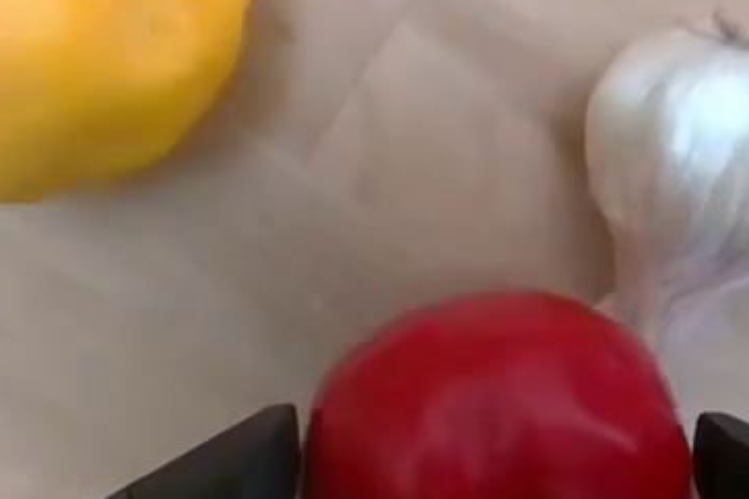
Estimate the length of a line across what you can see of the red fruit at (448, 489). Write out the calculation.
Real size ≈ 5.6 cm
Edge pixels: (304, 489), (690, 489)
Size in the image = 690 - 304 = 386 px
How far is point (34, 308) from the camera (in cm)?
13.6
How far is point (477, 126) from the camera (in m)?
0.130
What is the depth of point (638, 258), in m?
0.116
